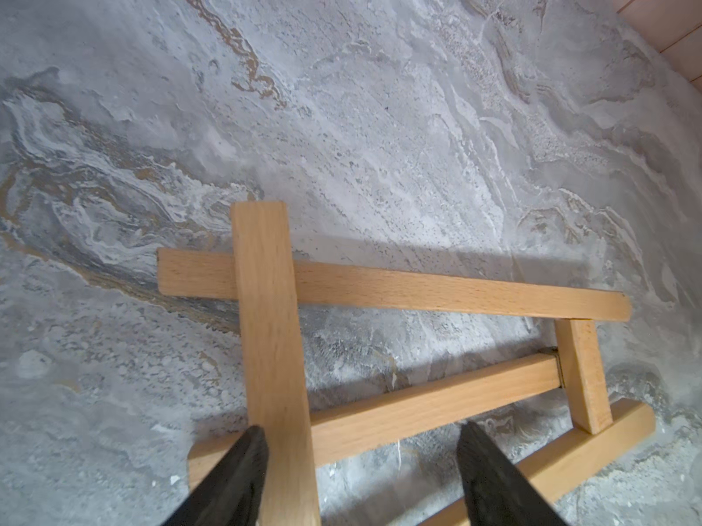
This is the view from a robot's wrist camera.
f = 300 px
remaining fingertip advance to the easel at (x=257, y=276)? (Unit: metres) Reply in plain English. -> Along where the gripper points, the separation between its tips and the easel at (x=257, y=276) is 0.035 metres.
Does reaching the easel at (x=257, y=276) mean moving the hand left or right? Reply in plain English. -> In this image, the easel at (x=257, y=276) sits on the gripper's left.
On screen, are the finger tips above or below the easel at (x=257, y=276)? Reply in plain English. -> In the 2D image, the finger tips are below the easel at (x=257, y=276).
